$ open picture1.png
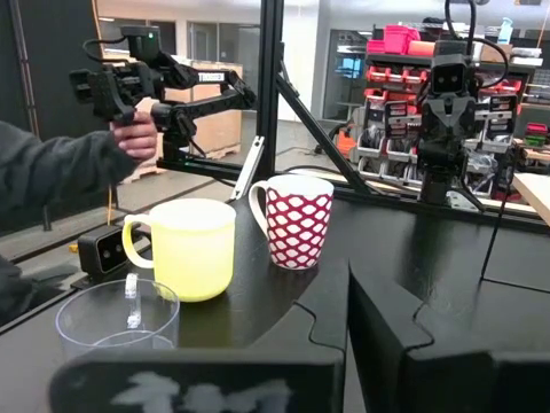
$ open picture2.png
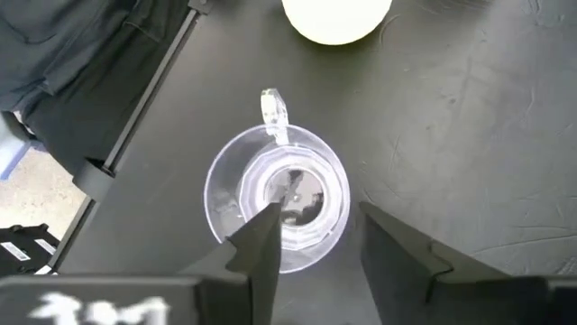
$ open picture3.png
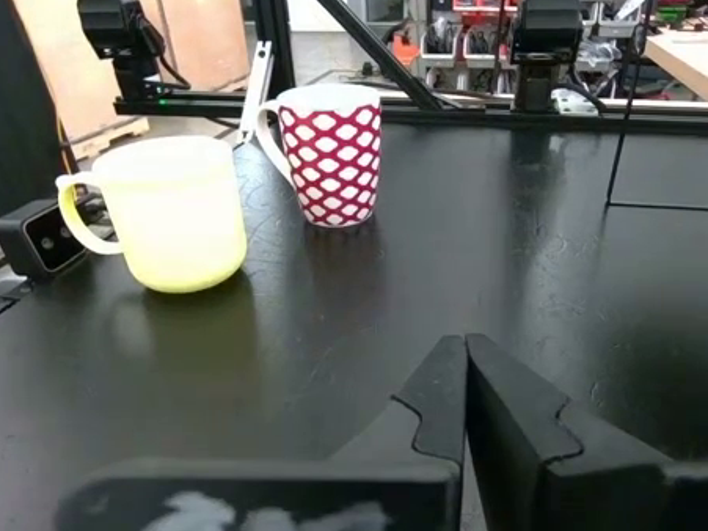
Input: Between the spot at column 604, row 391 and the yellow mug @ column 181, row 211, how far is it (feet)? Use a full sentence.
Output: The distance of the yellow mug @ column 181, row 211 from the spot at column 604, row 391 is about 1 foot.
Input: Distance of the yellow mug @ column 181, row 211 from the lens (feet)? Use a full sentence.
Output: The camera is separated from the yellow mug @ column 181, row 211 by 1 foot.
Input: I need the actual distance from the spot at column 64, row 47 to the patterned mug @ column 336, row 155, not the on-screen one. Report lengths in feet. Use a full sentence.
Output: The patterned mug @ column 336, row 155 lies at a distance from the spot at column 64, row 47 of about 9 feet.
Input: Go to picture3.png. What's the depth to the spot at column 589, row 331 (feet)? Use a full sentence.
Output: The spot at column 589, row 331 lies at roughly 1 foot from the camera.
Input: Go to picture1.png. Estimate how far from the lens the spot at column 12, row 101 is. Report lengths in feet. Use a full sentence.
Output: The distance from the camera to the spot at column 12, row 101 comes out to 6 feet.
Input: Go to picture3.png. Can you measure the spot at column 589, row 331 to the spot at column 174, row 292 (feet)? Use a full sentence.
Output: From the spot at column 589, row 331 to the spot at column 174, row 292 it is 1 foot.
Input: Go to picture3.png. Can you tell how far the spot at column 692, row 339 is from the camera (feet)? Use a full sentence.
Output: The camera is separated from the spot at column 692, row 339 by 1 foot.
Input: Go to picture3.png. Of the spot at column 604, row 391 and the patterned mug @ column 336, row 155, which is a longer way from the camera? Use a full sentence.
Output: Of the spot at column 604, row 391 and the patterned mug @ column 336, row 155, the one with the larger depth is the patterned mug @ column 336, row 155.
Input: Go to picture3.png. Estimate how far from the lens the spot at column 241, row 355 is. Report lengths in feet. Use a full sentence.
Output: The photo places the spot at column 241, row 355 at a depth of 1 foot.
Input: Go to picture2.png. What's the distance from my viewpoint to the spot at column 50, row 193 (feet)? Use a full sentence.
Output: The distance between the lens and the spot at column 50, row 193 is 4 feet.
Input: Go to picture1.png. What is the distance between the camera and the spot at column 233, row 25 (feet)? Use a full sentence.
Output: The spot at column 233, row 25 appears at a camera distance of 13 feet.
